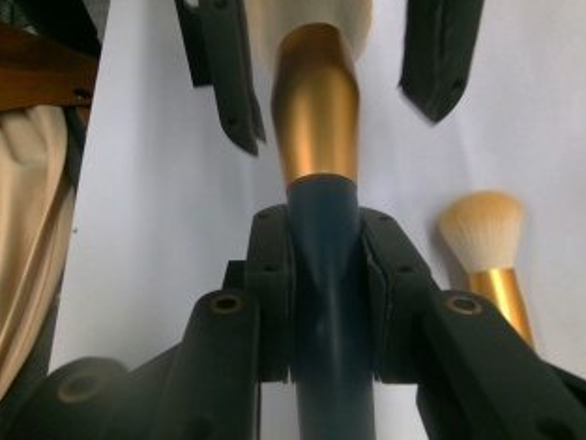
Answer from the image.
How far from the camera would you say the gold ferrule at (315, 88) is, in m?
0.088 m
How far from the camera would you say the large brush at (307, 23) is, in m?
0.096 m
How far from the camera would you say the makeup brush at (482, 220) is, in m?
0.146 m
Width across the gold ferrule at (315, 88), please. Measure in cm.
1.9 cm
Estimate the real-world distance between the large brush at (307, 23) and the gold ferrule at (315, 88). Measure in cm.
1.9 cm
